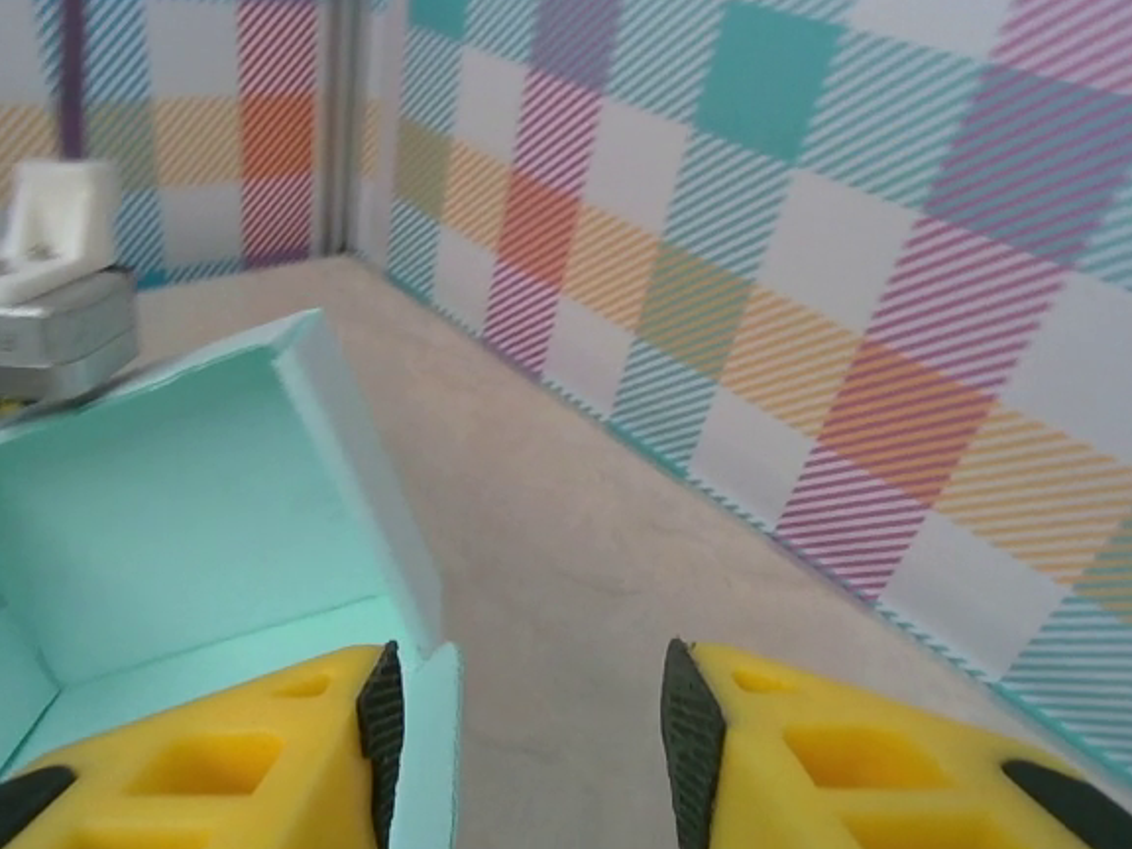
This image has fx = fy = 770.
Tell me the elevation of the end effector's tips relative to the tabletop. The drop is 29.2 centimeters.
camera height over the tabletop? The camera is at 37.1 centimeters.
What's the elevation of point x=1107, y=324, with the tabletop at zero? It's 23.3 centimeters up.
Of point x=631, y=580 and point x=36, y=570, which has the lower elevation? It's point x=631, y=580.
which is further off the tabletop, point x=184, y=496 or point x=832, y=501 Point x=184, y=496 is higher.
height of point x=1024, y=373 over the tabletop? It's 18.9 centimeters up.
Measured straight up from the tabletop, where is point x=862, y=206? Its height is 24.4 centimeters.
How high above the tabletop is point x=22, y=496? It's 19.2 centimeters up.
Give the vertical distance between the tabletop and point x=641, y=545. It's 0.0 centimeters up.
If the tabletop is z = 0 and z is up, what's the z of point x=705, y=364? It's 8.9 centimeters up.
